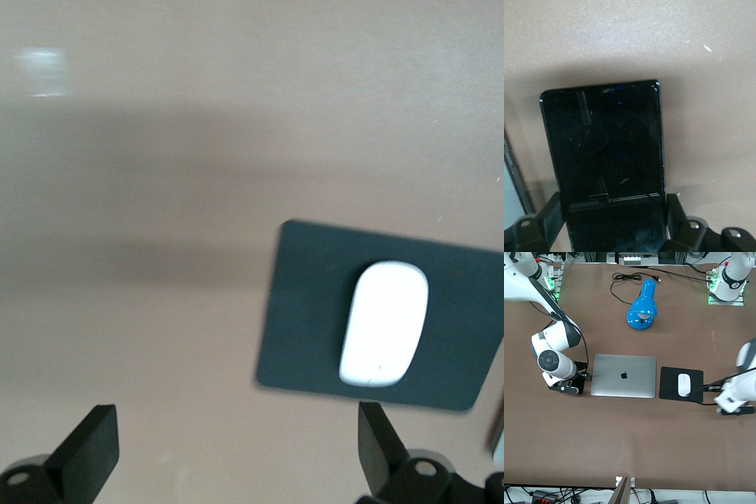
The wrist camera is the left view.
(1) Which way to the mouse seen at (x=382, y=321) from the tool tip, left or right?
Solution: My answer: right.
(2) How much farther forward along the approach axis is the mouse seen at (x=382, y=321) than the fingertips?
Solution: 15.9 centimeters.
